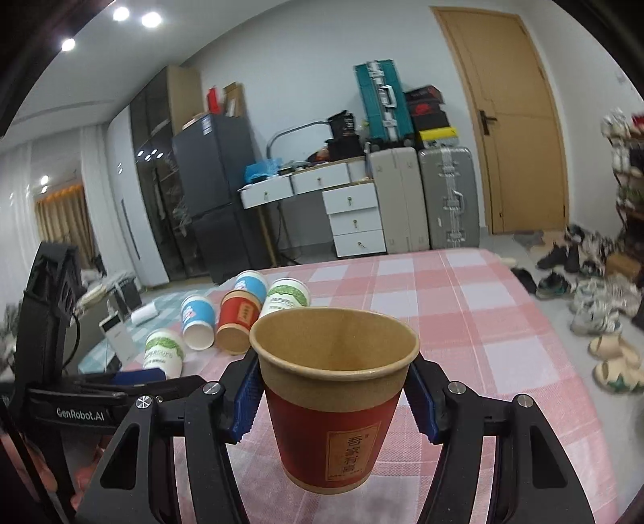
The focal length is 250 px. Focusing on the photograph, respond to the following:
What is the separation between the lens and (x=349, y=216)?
5.814 feet

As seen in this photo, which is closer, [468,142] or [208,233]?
[468,142]

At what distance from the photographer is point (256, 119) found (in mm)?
2044

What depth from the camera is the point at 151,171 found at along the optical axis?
2.273 meters

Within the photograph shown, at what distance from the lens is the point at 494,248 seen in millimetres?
1667

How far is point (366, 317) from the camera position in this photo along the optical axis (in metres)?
0.126

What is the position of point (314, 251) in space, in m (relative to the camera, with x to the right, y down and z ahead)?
(-0.147, -0.222, 2.311)

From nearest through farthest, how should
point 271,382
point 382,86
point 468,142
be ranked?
point 271,382 < point 382,86 < point 468,142

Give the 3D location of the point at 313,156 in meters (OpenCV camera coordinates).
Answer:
(-0.138, -0.968, 1.857)

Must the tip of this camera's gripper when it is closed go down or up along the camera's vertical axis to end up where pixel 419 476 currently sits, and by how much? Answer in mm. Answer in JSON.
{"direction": "down", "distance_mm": 133}

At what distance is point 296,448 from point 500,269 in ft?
1.406

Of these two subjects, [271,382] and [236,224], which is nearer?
[271,382]

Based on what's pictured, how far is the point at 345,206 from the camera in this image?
1.747 meters

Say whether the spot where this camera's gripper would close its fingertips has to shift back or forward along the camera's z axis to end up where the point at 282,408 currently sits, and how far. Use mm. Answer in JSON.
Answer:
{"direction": "back", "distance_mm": 43}

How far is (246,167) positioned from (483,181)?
2.169 m

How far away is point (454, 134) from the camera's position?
1369mm

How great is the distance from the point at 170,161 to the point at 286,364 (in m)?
3.063

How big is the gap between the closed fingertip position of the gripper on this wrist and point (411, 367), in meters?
0.047

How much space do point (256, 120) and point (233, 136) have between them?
1.124ft

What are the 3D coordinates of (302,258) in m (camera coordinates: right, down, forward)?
(-0.262, -0.147, 2.262)

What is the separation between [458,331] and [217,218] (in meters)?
2.251

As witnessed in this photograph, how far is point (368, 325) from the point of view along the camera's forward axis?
127 millimetres

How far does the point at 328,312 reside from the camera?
0.130 metres

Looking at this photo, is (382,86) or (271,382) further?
(382,86)

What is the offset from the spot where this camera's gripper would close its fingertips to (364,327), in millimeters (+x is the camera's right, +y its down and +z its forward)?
(17, -9, -1)

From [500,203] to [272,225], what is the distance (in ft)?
7.338

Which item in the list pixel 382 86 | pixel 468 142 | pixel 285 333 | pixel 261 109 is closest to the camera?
pixel 285 333
